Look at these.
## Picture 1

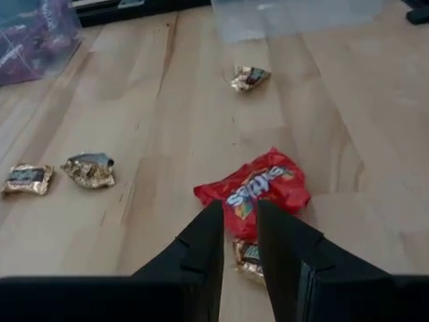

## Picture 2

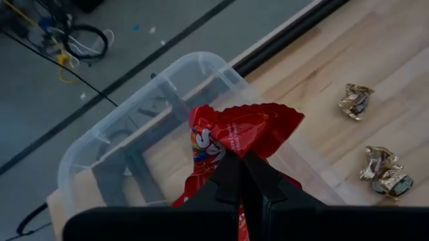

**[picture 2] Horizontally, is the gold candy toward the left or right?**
right

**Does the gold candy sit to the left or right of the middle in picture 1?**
left

